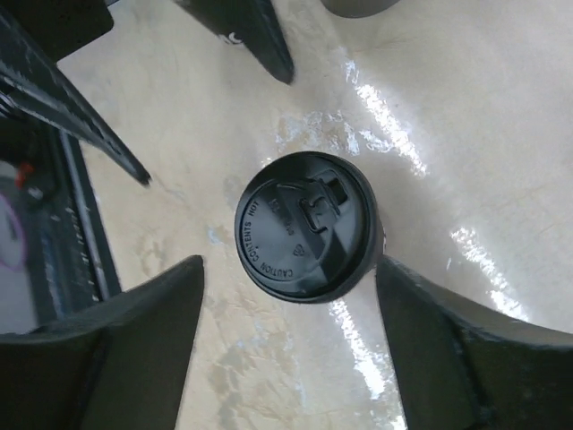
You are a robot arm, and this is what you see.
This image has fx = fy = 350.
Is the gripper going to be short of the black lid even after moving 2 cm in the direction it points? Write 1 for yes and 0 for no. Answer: 1
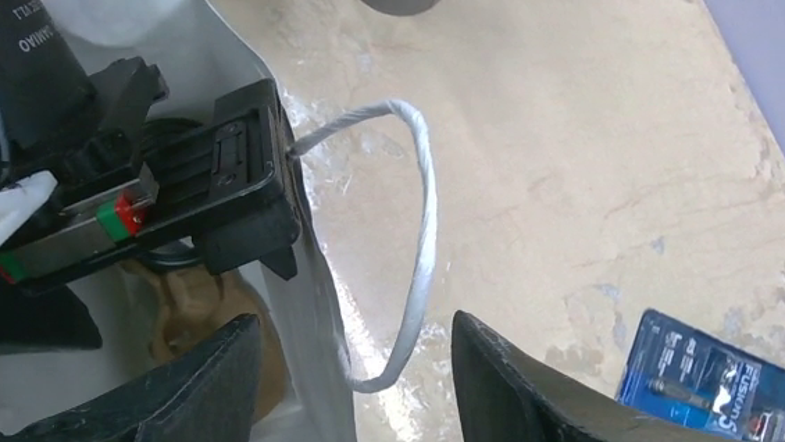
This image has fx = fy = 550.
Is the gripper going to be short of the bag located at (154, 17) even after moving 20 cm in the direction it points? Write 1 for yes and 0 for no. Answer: 0
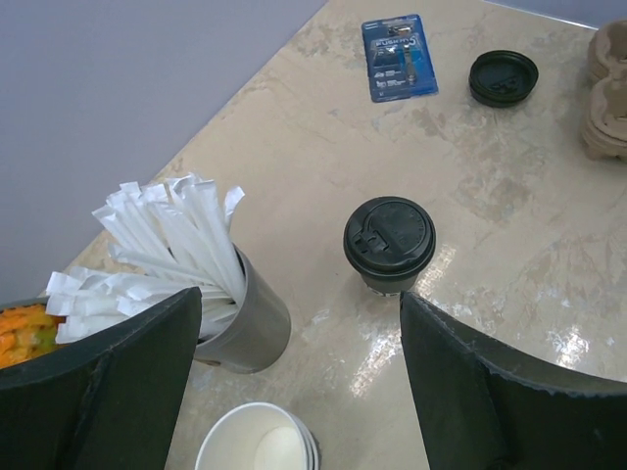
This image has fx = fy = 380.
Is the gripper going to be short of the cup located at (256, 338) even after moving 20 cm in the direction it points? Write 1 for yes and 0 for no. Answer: 0
